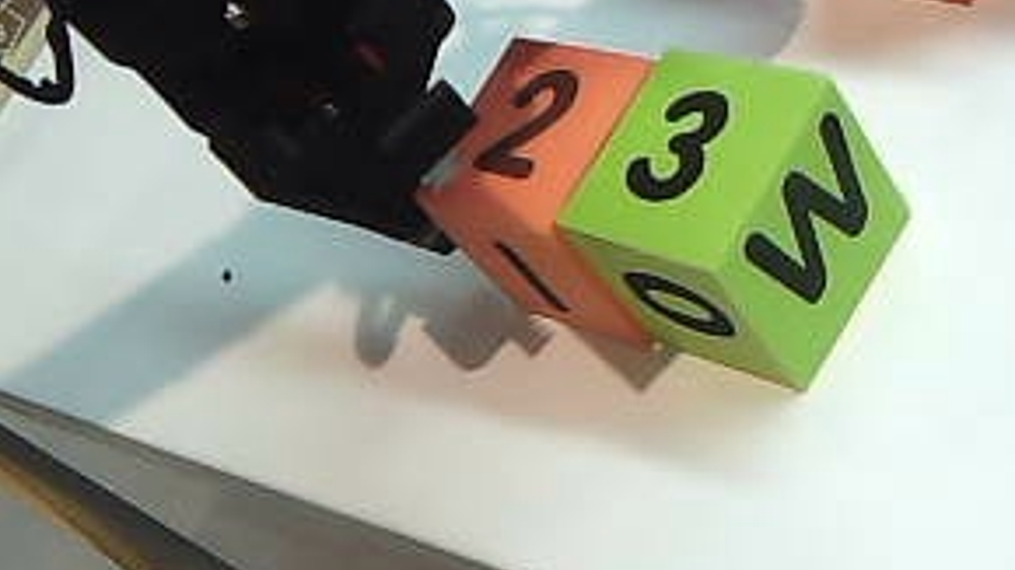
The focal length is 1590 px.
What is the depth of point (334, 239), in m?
0.487
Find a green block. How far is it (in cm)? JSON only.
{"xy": [740, 211], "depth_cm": 33.1}
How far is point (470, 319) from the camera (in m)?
0.439
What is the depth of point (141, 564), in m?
0.765
